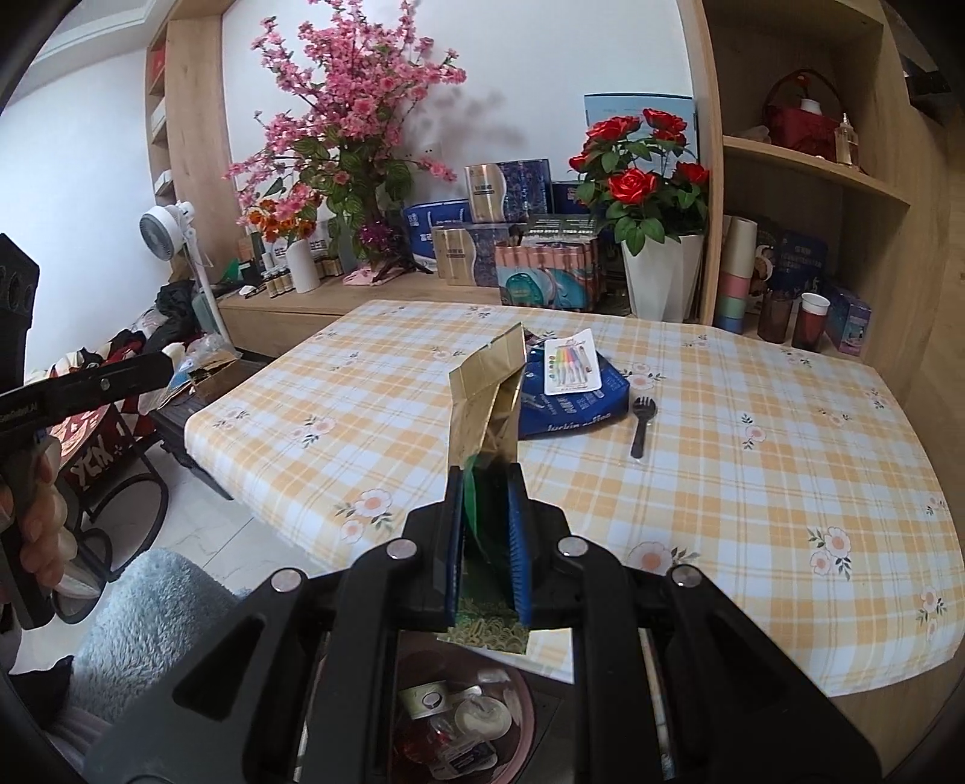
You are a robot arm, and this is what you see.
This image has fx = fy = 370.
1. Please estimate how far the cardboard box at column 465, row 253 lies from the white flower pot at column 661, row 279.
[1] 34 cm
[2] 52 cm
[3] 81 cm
[2]
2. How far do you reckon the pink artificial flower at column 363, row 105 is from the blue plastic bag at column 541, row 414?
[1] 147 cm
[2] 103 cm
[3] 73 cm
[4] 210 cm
[3]
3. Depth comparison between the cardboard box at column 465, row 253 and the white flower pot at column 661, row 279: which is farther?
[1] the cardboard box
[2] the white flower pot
[1]
